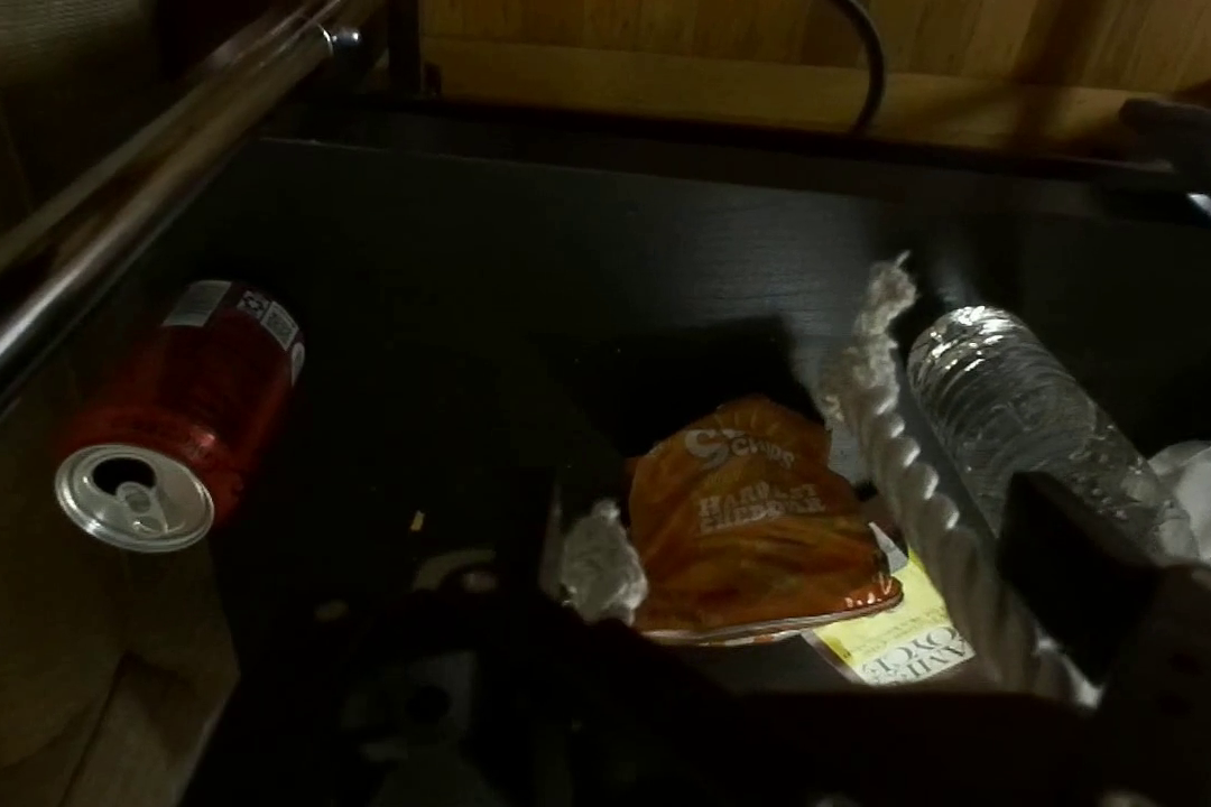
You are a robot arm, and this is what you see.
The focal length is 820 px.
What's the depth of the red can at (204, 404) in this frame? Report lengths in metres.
I'd estimate 0.312 m.
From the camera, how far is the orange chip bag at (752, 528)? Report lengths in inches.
Estimated at 14.9 in.
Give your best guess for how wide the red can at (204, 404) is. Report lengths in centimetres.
Roughly 6.4 cm.
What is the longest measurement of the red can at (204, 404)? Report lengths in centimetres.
I'd guess 12.4 cm.
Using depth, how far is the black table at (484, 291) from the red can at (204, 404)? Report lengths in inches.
Around 5.4 in, point to point.
